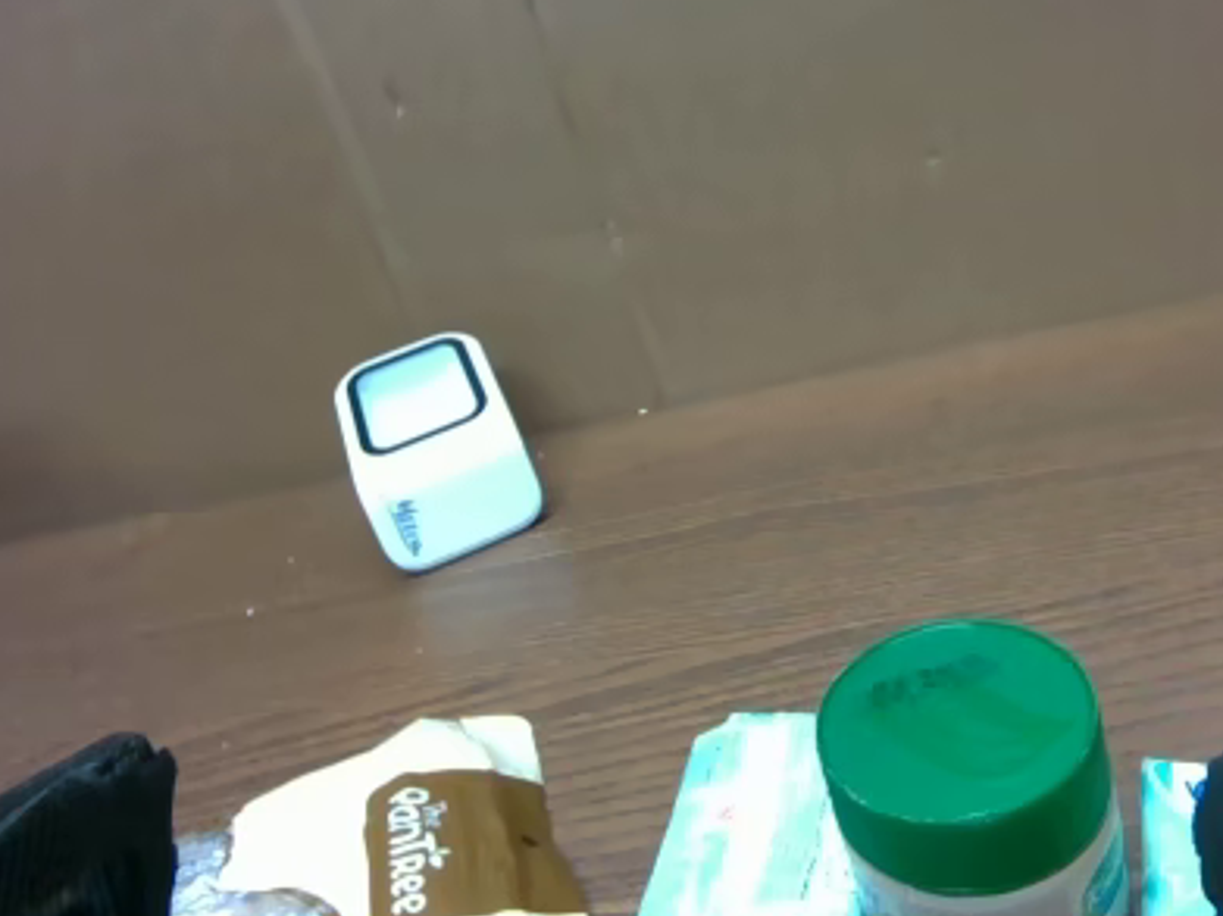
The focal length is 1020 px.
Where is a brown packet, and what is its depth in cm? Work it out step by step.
Pixel: (405, 836)
Endpoints: (229, 851), (555, 851)
Apparent size = 555 − 229 = 326 px
Physical size ≈ 11.3 cm
Depth = focal length × physical size ÷ apparent size = 1020 × 11.3 ÷ 326 = 35.4 cm
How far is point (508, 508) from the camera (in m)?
0.554
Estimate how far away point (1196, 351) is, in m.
0.529
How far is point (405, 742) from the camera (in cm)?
38.6
